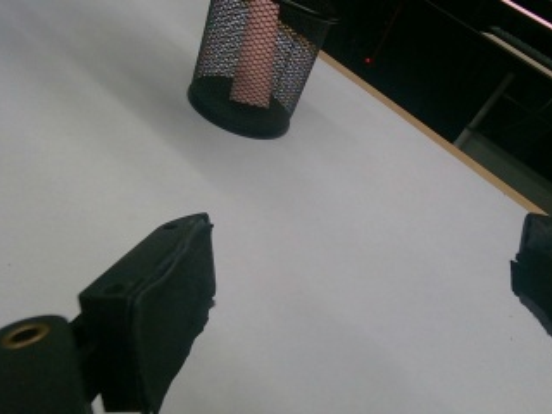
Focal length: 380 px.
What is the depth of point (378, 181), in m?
0.317
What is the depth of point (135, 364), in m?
0.059
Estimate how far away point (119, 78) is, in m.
0.263
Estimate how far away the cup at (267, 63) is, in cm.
26.0
